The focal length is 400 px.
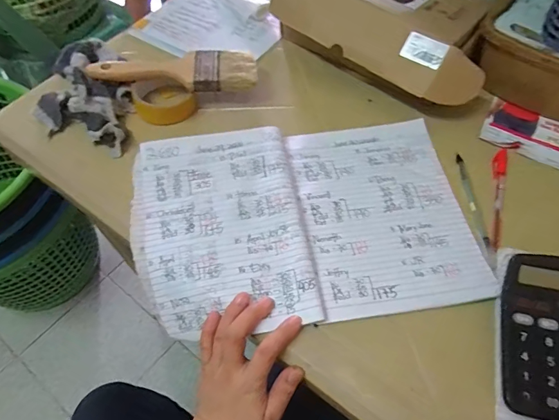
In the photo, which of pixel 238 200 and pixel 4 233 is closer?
pixel 238 200

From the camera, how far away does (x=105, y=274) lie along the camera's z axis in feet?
3.806

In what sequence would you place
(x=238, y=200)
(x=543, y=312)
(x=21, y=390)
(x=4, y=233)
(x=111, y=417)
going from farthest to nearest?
(x=21, y=390) > (x=4, y=233) > (x=111, y=417) > (x=238, y=200) > (x=543, y=312)

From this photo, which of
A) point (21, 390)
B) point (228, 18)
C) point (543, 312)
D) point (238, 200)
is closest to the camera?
point (543, 312)

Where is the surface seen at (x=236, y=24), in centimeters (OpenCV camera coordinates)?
(-7.0, -29.8, 65.5)

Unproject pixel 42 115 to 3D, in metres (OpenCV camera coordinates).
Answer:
(-0.317, -0.126, 0.533)

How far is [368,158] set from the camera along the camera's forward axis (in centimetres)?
50.6

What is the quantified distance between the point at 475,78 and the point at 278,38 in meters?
0.301

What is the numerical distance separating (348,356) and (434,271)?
131mm

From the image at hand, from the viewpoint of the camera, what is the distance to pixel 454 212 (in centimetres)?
46.2

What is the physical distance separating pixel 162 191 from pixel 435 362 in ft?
1.120

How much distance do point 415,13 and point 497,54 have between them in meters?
0.116

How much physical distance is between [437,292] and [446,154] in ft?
0.620

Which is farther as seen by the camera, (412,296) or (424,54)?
(424,54)

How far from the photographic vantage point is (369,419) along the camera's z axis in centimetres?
35.7

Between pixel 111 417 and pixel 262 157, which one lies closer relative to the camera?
pixel 262 157

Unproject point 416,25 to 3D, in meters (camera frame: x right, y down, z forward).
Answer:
(0.170, -0.229, 0.508)

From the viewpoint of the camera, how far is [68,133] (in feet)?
1.756

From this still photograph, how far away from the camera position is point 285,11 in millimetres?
561

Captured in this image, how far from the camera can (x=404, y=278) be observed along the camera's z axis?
0.419 metres

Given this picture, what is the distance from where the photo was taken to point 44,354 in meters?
1.032

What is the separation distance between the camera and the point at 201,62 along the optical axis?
0.540 meters

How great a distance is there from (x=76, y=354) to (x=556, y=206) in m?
1.110
